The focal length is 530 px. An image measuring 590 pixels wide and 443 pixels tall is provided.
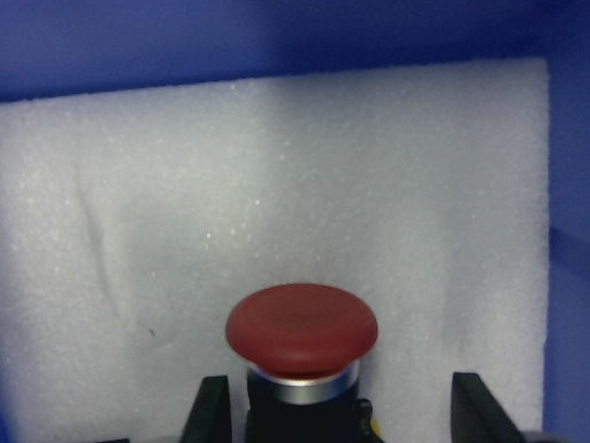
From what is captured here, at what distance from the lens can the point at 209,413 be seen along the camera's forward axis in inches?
5.17

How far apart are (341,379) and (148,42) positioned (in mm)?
95

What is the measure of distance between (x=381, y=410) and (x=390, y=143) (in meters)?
0.086

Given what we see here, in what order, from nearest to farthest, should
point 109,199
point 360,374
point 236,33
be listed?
point 236,33, point 109,199, point 360,374

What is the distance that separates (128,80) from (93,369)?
8.5 centimetres

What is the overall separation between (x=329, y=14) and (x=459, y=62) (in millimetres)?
49

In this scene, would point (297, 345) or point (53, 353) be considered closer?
point (297, 345)

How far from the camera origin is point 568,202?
0.151m

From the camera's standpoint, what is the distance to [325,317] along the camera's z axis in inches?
5.53

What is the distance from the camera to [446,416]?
0.176 meters

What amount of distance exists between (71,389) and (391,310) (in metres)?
0.099

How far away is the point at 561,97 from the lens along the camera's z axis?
148 mm

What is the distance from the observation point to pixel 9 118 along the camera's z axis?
14.2 cm

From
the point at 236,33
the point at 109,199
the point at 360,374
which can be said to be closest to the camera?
the point at 236,33

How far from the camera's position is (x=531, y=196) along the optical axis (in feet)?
0.529

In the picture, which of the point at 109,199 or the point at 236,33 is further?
the point at 109,199

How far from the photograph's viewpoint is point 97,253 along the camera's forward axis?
5.98 inches

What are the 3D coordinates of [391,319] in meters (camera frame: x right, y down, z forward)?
(0.030, 0.031, 0.166)

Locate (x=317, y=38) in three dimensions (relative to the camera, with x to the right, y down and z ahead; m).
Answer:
(0.006, -0.046, 0.133)

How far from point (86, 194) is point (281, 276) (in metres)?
0.061

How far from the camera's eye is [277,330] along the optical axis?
134 mm

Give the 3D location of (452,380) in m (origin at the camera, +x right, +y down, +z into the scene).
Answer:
(0.047, 0.047, 0.159)
